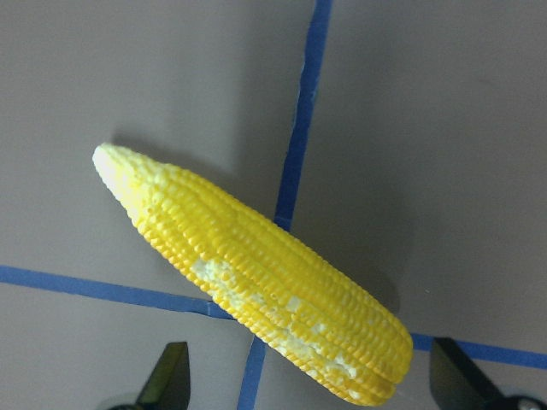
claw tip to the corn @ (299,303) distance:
25 millimetres
